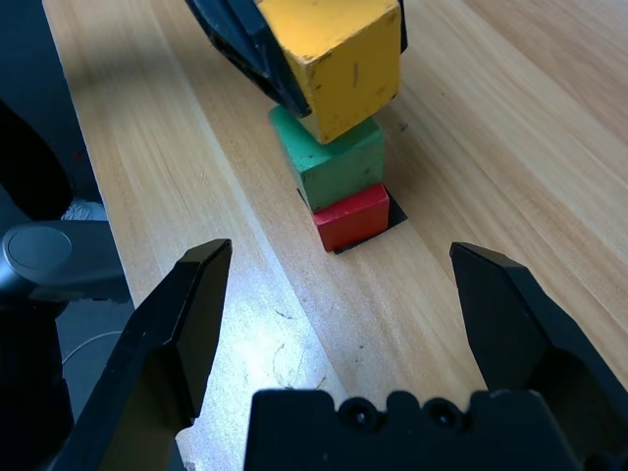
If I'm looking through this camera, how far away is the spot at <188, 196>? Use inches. Approx. 10.7 in.
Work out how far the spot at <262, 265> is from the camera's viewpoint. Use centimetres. Approx. 24.2 cm.
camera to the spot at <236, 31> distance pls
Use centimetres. Approx. 13.3 cm.
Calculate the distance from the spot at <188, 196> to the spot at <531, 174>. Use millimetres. Approx. 225 mm.
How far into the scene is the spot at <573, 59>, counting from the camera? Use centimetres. Approx. 26.5 cm.
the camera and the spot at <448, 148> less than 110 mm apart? No.
